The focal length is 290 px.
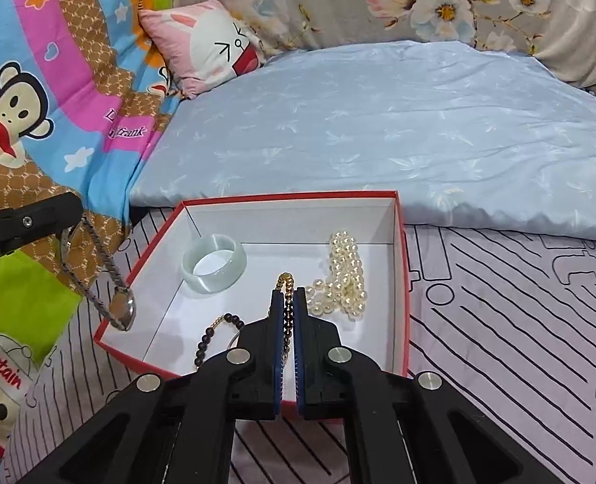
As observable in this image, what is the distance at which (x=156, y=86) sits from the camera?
2.001 ft

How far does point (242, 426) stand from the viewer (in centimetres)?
18.3

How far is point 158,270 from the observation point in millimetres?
267

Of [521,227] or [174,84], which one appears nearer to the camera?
[521,227]

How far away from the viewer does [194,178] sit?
38.4cm

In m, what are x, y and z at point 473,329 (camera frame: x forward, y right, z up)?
(0.200, 0.144, -0.073)

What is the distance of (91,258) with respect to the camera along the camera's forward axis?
1.263ft

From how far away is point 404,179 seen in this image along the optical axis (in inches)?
11.74

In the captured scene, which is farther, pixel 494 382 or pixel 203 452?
pixel 494 382

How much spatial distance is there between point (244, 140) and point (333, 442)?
424 millimetres

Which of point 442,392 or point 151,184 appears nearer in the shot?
point 442,392

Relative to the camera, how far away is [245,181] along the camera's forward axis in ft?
1.161

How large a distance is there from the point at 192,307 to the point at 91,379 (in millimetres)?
143

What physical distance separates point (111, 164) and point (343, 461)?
1.780 ft

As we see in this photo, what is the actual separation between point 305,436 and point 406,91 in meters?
0.598

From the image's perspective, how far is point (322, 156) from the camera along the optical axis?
36.4cm

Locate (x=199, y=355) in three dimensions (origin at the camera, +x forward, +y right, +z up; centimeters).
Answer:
(22.9, -8.5, -10.0)

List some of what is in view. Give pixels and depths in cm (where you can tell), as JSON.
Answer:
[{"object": "gold bead bracelet", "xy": [287, 311]}, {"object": "light blue quilt", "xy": [404, 124], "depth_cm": 39.4}, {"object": "striped cover", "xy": [521, 311], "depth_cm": 19.6}, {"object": "red box", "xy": [402, 269], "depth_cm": 19.4}, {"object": "pink pillow", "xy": [203, 40], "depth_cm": 68.1}, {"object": "pearl strand", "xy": [343, 276]}]
